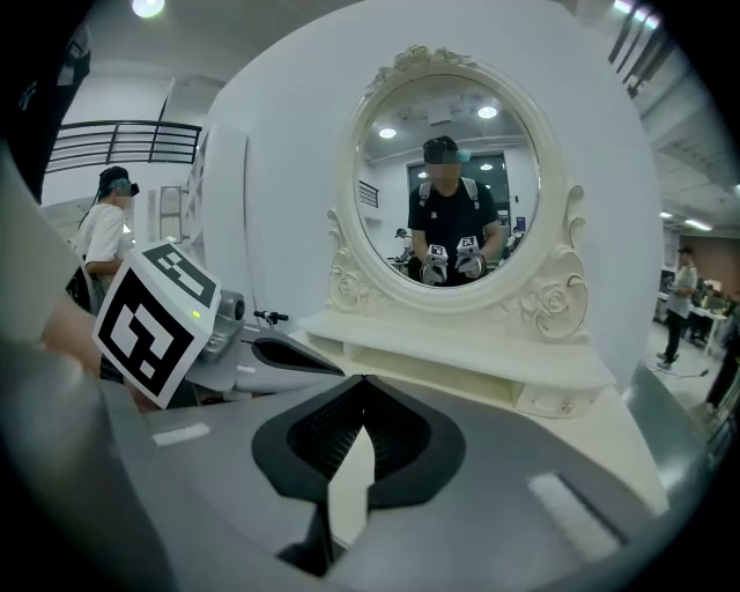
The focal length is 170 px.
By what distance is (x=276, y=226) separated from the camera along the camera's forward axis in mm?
726

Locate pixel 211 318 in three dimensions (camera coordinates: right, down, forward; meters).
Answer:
(-0.088, 0.015, 0.079)

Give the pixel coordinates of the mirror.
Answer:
(450, 191)

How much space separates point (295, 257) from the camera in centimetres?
69.3

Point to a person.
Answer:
(108,237)

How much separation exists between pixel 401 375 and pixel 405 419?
346 millimetres

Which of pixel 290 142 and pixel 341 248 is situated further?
pixel 290 142

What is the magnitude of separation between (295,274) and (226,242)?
54.2 cm

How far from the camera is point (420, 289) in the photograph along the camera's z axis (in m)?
0.40

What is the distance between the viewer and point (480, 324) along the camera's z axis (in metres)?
0.35

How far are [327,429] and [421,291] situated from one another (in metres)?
0.36

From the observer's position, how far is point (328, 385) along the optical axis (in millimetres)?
91

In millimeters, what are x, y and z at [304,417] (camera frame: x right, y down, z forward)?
(-27, 53, 62)

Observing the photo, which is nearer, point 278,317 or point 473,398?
point 473,398

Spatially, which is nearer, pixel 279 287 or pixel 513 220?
pixel 513 220

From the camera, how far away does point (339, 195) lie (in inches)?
17.99

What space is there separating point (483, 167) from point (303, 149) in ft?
2.12

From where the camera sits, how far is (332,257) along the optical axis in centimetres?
58.5

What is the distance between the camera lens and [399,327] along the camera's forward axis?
17.33 inches
